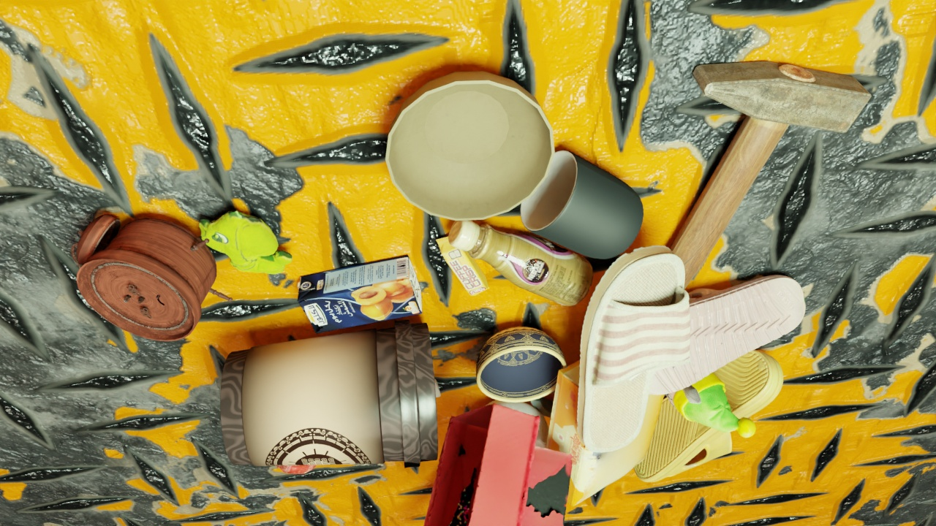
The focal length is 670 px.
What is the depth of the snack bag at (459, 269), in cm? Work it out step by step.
Opposite edges: (442, 237), (481, 292)
Actual size: about 7.7 cm
Size in the image = sqrt((481 - 442)^2 + (292 - 237)^2) = 67 px
Distance = focal length * actual size / size in the image = 670 * 7.7 / 67 = 77.0 cm
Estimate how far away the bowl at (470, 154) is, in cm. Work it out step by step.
Opposite edges: (386, 147), (554, 147)
Actual size: about 15.5 cm
Size in the image = 554 - 386 = 168 px
Distance = focal length * actual size / size in the image = 670 * 15.5 / 168 = 61.8 cm
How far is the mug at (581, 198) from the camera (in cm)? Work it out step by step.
Opposite edges: (539, 185), (637, 236)
Actual size: about 11.2 cm
Size in the image = sqrt((637 - 539)^2 + (236 - 185)^2) = 110 px
Distance = focal length * actual size / size in the image = 670 * 11.2 / 110 = 68.2 cm
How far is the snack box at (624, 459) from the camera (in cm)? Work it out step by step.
Opposite edges: (576, 362), (571, 505)
Actual size: about 18.6 cm
Size in the image = sqrt((576 - 571)^2 + (505 - 362)^2) = 143 px
Distance = focal length * actual size / size in the image = 670 * 18.6 / 143 = 87.1 cm
